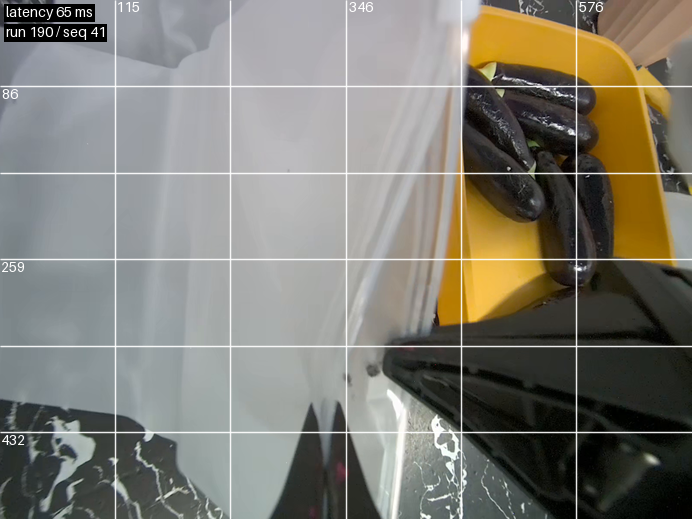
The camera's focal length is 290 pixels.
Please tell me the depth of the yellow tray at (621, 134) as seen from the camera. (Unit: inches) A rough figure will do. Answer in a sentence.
The camera is separated from the yellow tray at (621, 134) by 14 in.
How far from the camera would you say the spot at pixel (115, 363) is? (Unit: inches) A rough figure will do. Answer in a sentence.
From the lens, the spot at pixel (115, 363) is about 8 in away.
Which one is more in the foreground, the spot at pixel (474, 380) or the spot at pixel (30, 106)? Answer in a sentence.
The spot at pixel (474, 380) and the spot at pixel (30, 106) differ in depth, and the closer of them is the spot at pixel (474, 380).
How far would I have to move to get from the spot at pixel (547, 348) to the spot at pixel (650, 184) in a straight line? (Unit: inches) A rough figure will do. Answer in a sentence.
Measured point to point, the spot at pixel (547, 348) and the spot at pixel (650, 184) are 14 in apart.
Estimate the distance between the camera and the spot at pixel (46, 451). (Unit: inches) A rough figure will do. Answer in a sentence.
In camera coordinates, the spot at pixel (46, 451) has a depth of 8 in.
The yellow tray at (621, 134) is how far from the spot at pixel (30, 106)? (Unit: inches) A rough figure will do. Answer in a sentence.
Taking depth into account, the spot at pixel (30, 106) and the yellow tray at (621, 134) are 23 in apart.
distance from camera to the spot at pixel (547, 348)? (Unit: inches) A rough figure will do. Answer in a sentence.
The photo places the spot at pixel (547, 348) at a depth of 4 in.
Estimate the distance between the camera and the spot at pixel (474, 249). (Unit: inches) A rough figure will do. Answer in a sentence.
The spot at pixel (474, 249) lies at roughly 13 in from the camera.
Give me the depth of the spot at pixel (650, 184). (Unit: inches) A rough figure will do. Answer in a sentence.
In this image, the depth of the spot at pixel (650, 184) is roughly 13 in.
